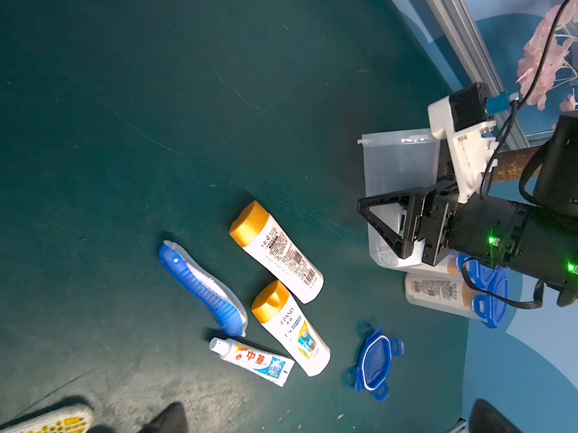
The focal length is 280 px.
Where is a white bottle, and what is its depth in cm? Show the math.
Pixel: (276, 309)
Endpoints: (280, 341), (306, 318)
Size in the image = √((306 − 280)² + (341 − 318)²) = 35 px
Actual size ≈ 3.5 cm
Depth = focal length × actual size / size in the image = 280 × 3.5 / 35 = 28.0 cm
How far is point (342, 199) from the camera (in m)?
0.375
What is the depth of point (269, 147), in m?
0.293
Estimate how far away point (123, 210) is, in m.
0.211
